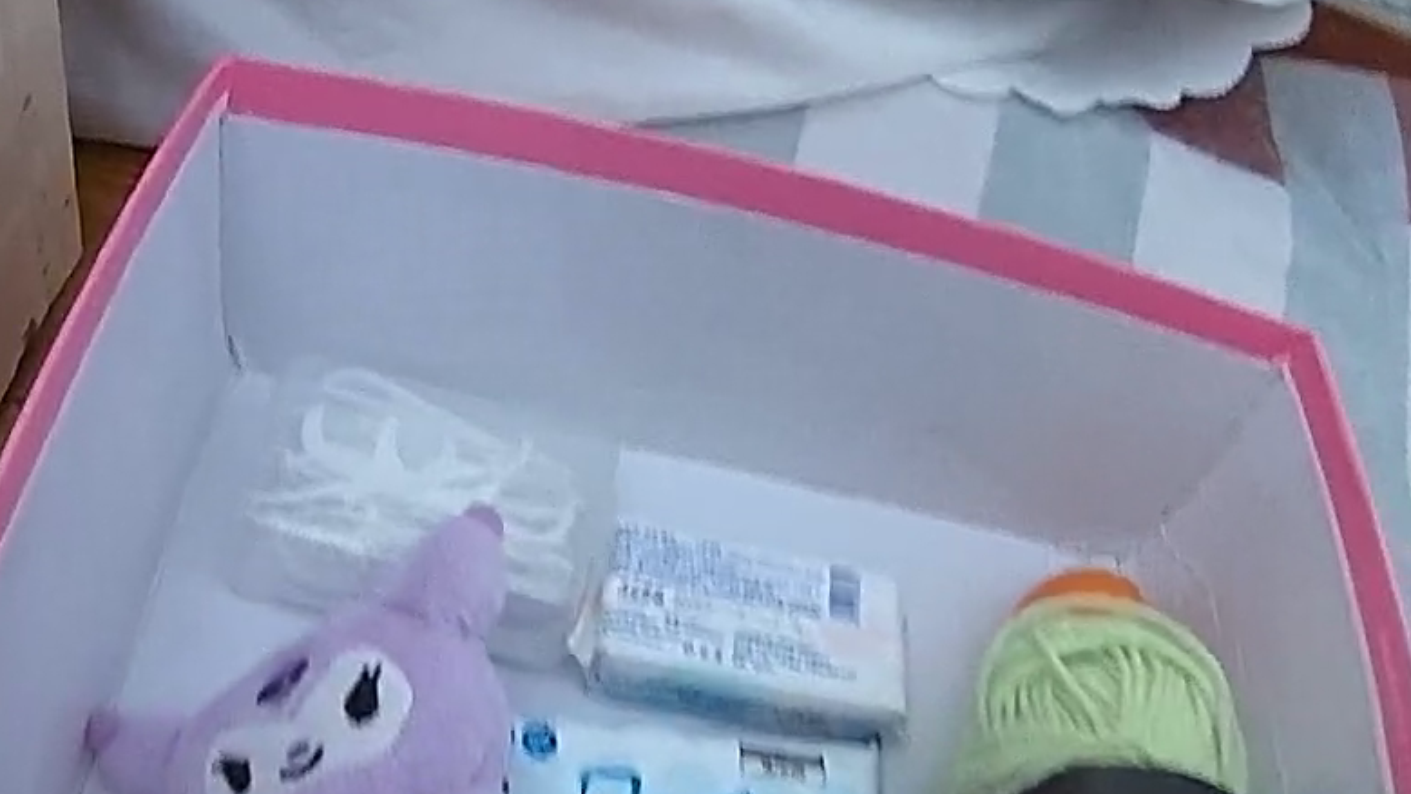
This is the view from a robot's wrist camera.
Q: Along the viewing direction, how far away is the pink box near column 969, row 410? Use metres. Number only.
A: 0.344
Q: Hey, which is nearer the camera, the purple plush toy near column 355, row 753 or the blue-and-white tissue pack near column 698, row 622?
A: purple plush toy
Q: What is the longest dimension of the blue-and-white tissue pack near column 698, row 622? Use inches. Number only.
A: 3.2
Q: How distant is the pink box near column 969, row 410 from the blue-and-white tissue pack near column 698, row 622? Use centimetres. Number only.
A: 9.6
